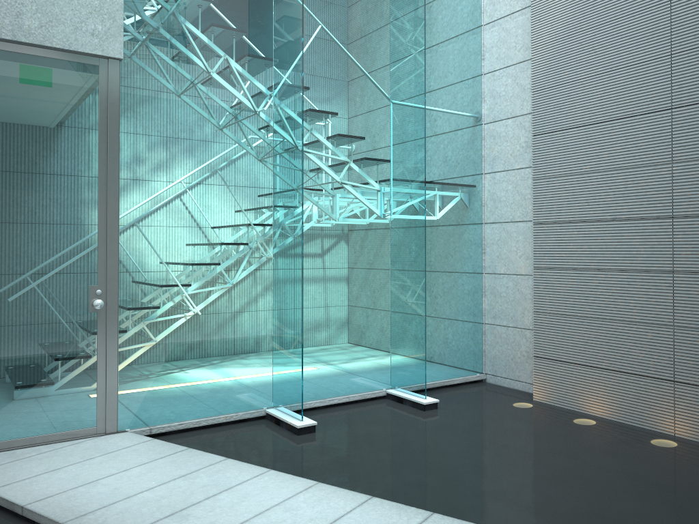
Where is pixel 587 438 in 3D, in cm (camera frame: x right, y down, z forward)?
(133, 111, 339)

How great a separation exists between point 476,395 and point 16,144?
11.0ft

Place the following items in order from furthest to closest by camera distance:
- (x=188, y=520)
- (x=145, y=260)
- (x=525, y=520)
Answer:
(x=145, y=260) → (x=525, y=520) → (x=188, y=520)

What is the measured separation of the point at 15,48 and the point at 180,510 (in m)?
2.38

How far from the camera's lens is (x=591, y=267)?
3.87 meters

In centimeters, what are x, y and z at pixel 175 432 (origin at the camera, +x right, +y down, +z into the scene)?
(-100, 110, 349)

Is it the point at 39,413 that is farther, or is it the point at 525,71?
the point at 525,71

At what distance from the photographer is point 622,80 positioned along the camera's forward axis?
3.71 meters

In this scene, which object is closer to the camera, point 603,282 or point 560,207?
point 603,282

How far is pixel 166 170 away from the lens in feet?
11.4

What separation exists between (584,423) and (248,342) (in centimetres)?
211

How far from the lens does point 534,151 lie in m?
4.27

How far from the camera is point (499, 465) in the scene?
2.96m

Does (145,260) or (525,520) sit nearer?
(525,520)

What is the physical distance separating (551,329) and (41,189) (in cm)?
326

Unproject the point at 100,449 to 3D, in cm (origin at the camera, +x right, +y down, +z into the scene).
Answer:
(-124, 104, 301)

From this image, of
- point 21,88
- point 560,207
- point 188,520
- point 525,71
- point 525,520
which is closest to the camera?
point 188,520

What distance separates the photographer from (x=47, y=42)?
3115 mm

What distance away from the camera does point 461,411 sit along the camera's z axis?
3970mm

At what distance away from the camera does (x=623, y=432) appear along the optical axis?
3490 millimetres

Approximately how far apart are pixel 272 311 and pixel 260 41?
1.71 m

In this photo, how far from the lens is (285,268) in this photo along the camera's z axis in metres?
3.69

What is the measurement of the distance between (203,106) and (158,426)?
1.87 metres
